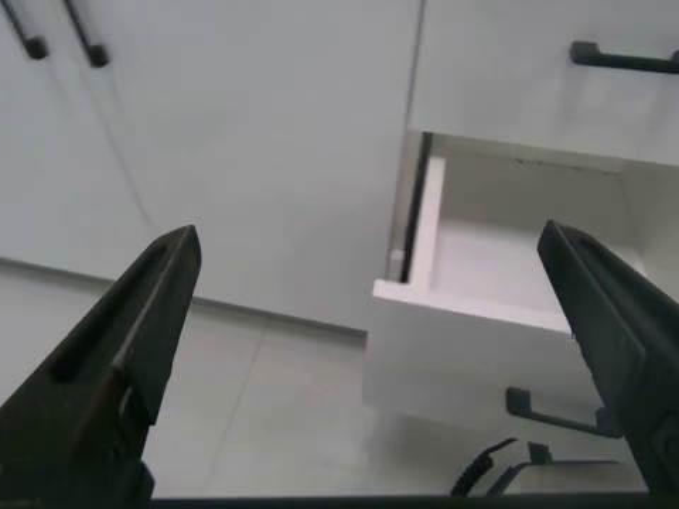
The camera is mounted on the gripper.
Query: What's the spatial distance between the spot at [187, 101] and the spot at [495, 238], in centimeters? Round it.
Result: ~43 cm
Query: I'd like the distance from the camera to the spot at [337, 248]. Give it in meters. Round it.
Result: ~0.67 m
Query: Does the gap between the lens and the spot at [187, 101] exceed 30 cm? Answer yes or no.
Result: yes
